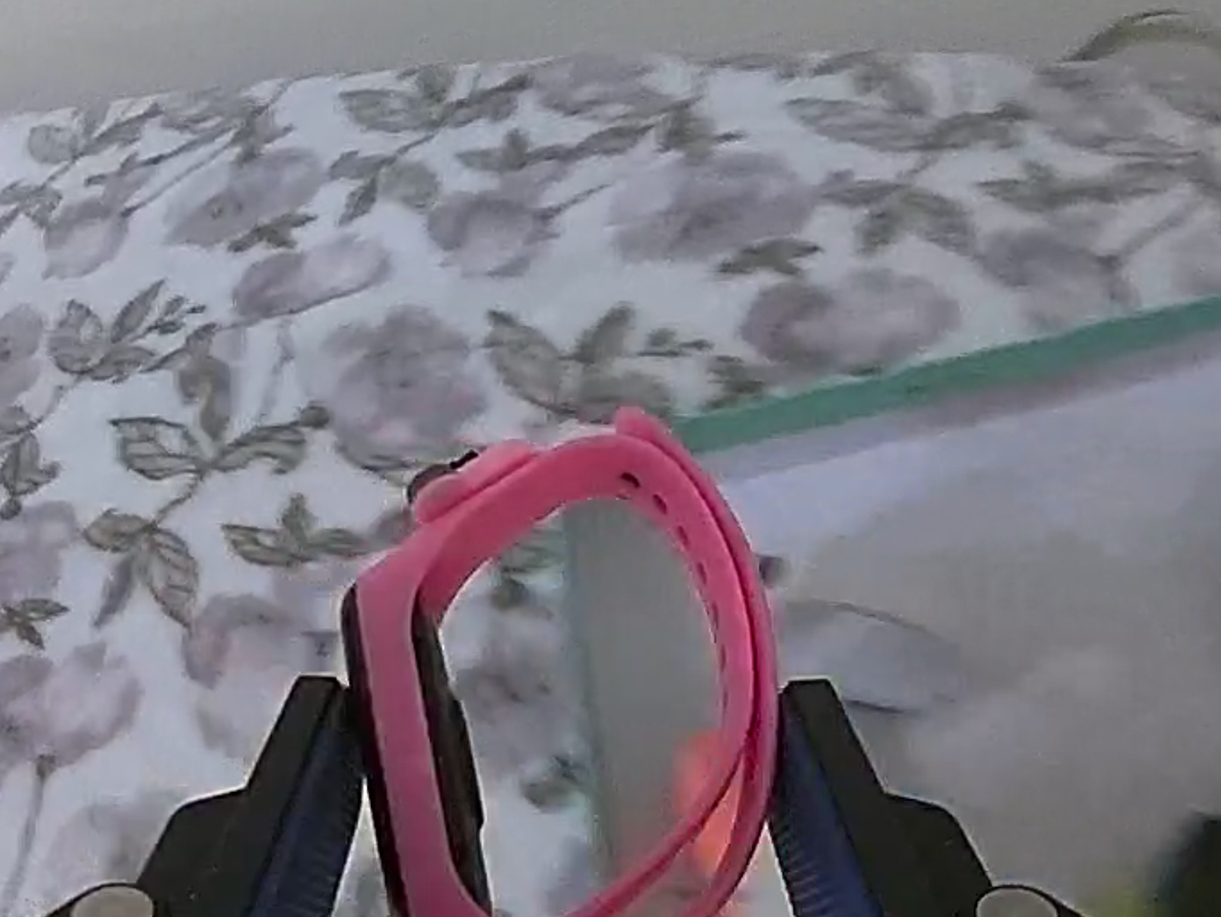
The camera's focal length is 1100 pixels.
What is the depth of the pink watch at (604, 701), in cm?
11.9
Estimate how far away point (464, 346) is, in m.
0.384
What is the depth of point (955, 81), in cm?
42.2
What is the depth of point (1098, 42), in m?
0.437
